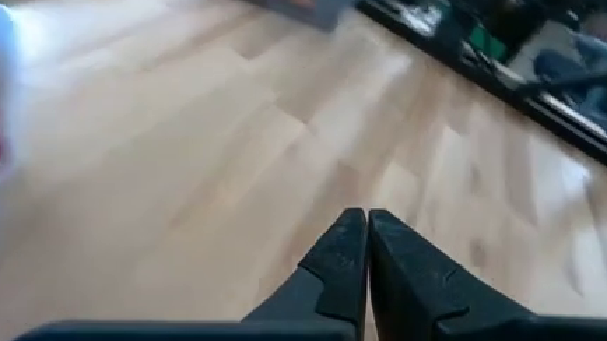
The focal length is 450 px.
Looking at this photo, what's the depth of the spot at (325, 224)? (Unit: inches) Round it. 14 in.
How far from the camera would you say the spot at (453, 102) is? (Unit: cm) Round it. 62 cm.
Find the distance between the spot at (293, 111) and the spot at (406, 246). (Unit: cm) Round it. 37 cm.
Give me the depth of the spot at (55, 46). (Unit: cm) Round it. 37 cm.
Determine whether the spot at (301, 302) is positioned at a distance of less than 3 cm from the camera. No.
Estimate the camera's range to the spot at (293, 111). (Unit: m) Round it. 0.44 m.
